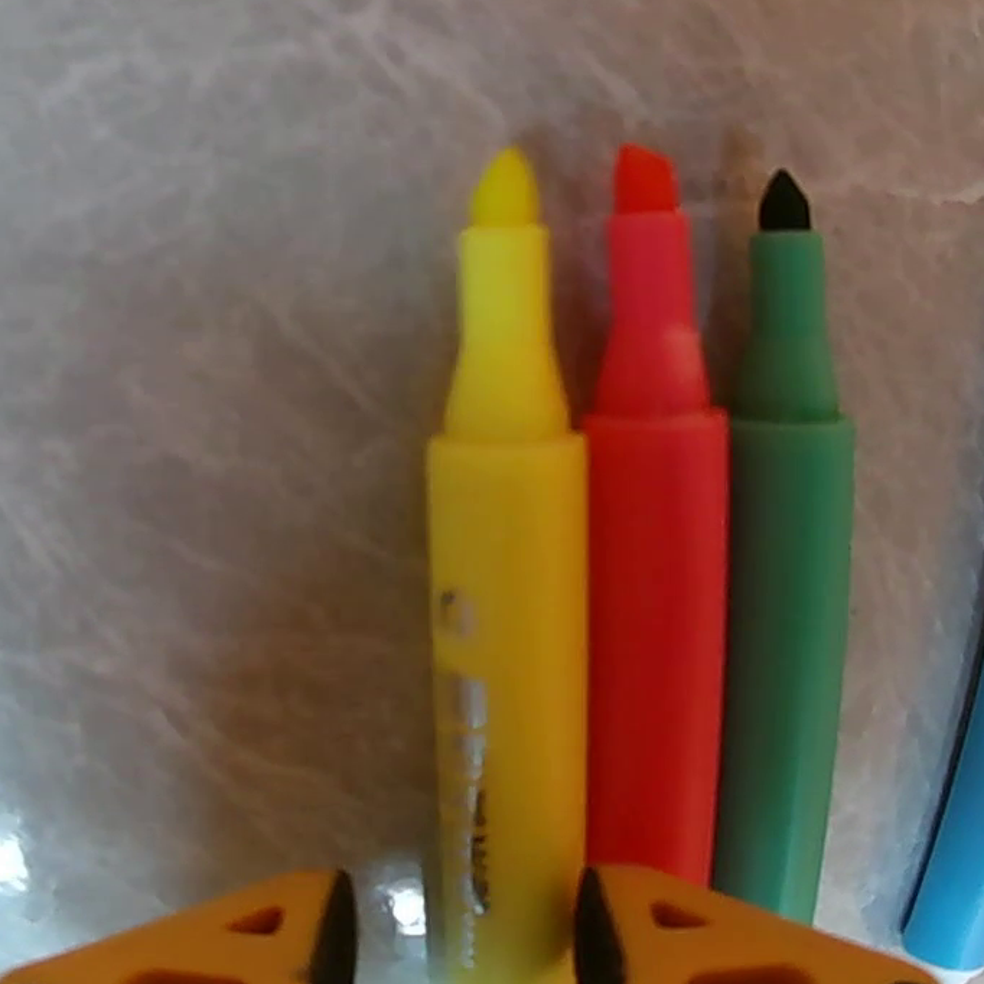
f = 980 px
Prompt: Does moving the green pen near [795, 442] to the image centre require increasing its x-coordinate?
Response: no

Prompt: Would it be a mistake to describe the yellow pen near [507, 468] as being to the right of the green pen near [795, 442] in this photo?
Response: yes

